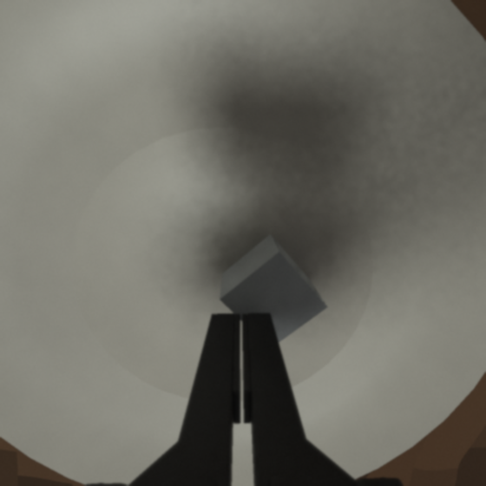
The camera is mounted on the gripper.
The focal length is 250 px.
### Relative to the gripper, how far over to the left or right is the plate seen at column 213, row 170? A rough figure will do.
Left 0.01 m

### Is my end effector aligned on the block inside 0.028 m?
Yes

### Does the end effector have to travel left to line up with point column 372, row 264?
No

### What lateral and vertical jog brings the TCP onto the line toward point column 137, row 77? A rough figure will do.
Left 0.04 m, then up 0.08 m

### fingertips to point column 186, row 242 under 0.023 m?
No

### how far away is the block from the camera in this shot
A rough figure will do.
0.10 m

